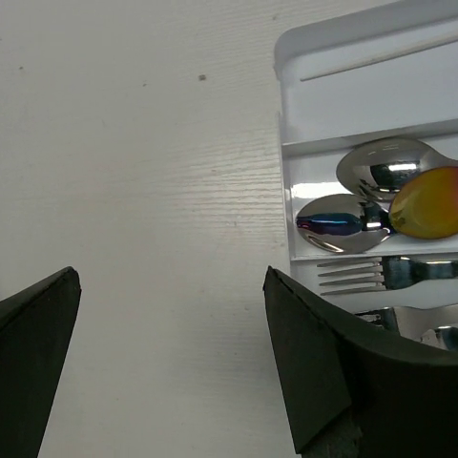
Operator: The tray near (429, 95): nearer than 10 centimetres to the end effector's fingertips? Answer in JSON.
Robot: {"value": false}
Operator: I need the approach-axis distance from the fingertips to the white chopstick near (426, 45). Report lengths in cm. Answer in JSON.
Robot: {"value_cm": 18.4}
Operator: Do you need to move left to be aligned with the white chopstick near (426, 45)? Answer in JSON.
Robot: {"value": false}
